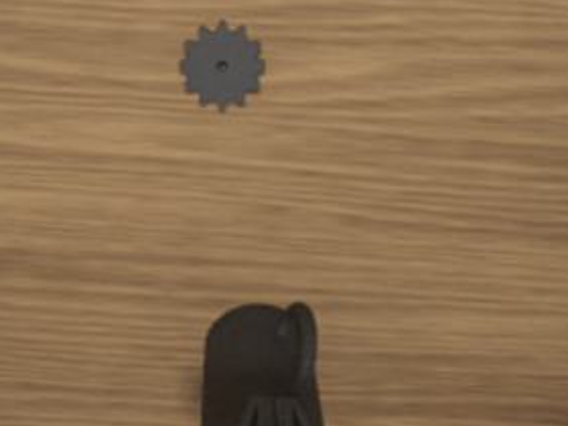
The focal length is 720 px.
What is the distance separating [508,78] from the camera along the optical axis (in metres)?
0.438

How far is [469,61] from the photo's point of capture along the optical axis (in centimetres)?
43.1

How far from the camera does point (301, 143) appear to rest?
44.6 cm

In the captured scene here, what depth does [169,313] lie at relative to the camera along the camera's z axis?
0.497 metres

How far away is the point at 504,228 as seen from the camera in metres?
0.484

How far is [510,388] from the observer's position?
0.546m

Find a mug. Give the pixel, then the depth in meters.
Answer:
(256, 366), 0.438 meters

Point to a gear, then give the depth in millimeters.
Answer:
(226,51), 409 millimeters
